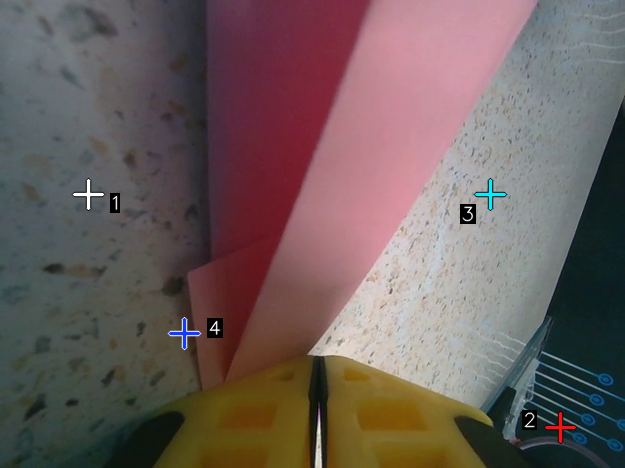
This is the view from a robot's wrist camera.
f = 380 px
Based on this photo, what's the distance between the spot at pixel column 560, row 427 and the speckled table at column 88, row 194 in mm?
Estimated: 763 millimetres.
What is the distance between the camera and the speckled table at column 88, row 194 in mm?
The camera is 47 millimetres from the speckled table at column 88, row 194.
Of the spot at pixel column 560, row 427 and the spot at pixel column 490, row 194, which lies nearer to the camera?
The spot at pixel column 490, row 194 is nearer.
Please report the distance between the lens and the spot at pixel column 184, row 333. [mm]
I'd say 65 millimetres.
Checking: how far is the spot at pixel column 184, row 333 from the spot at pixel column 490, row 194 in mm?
It's about 148 millimetres.
